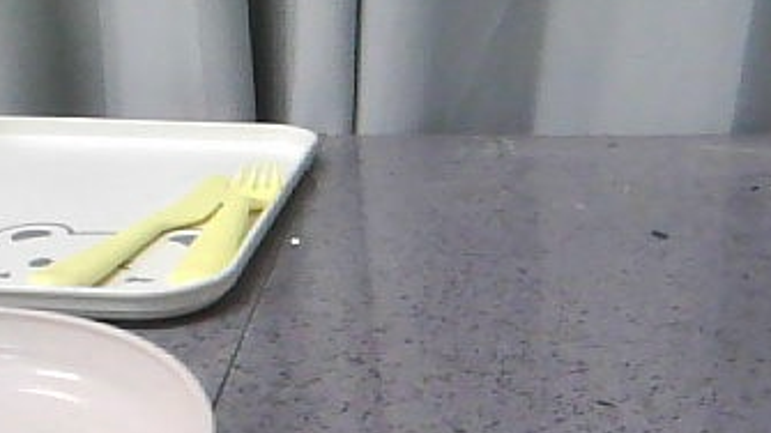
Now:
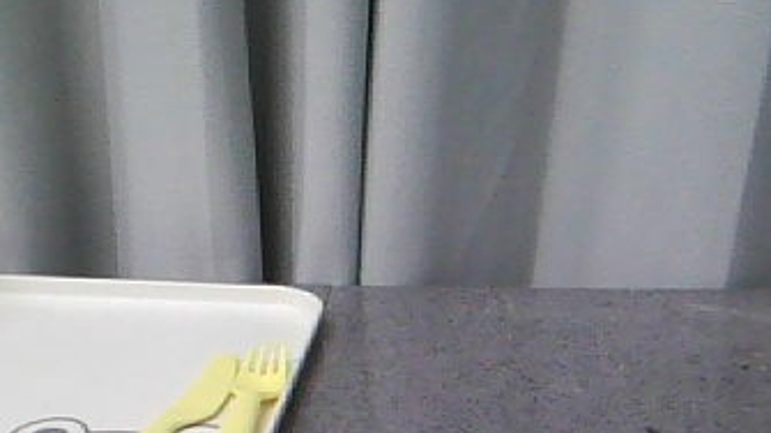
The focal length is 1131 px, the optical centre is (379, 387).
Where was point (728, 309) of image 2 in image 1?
[735, 148]
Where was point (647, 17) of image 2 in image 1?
out of view
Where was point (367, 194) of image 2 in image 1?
[362, 36]
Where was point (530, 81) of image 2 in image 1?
out of view
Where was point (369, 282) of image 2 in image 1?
[365, 129]
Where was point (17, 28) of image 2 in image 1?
out of view
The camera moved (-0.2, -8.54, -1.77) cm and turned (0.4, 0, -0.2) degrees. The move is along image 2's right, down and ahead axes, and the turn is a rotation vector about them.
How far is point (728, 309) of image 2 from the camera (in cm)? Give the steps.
Match in image 1: (735, 148)
Lens distortion: small
Corrected for the turn = (735, 148) rotated by (-0.4, 0, 0.2) degrees = (735, 157)
Shift in y = 157 - 309 = -152 px
Pixels from centre = 157 - 387 = -230 px
Depth = (focal length × move down - pixels from centre × move ahead) / shift = (1131 × (-8.54) - (-230) × (-1.77)) / (-152) = (-9658.74 - 407.1) / (-152) = -10065.84 / (-152) = 66.2 cm
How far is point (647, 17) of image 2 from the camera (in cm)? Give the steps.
Match in image 1: out of view, so can't triangulate
Estimated depth ≈ 64.6 cm
